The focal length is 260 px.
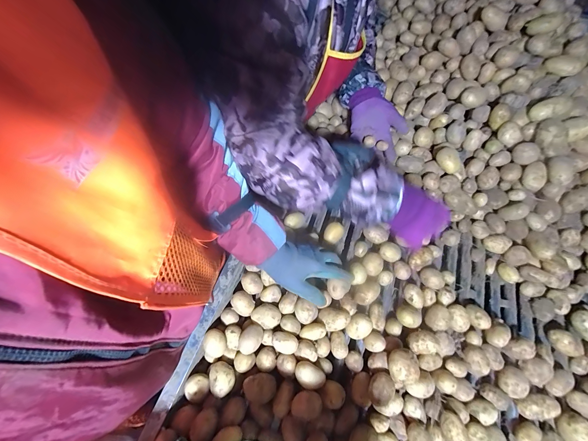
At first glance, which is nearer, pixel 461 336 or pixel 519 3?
pixel 461 336

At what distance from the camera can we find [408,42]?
746 mm

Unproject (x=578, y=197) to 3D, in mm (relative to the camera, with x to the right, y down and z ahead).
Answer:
(576, -47, 522)

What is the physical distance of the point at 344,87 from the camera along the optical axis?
58.3cm

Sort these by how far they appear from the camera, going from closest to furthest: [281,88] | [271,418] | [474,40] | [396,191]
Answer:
[281,88] < [396,191] < [271,418] < [474,40]

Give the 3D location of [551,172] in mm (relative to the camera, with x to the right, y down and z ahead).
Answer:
(524, -98, 525)

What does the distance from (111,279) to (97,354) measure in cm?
5.8

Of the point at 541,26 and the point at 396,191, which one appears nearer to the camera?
the point at 396,191

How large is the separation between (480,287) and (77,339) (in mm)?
664

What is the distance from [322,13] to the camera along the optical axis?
36.4 centimetres

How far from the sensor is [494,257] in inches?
22.63

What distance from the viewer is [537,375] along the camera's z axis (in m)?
0.449

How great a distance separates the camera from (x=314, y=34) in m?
0.383

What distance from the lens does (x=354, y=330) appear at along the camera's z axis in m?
0.469

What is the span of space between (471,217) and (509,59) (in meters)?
0.365

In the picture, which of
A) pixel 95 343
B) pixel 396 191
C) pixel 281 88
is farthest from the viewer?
pixel 396 191

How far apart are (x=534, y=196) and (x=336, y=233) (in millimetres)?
424

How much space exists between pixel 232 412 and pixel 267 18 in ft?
1.812

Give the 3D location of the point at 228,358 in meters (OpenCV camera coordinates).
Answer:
(-0.115, 0.240, 0.449)

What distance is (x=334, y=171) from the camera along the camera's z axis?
0.369m

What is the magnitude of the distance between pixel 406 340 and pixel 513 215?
35.2cm

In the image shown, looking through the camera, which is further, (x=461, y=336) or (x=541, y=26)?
(x=541, y=26)

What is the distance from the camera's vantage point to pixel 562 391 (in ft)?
1.456
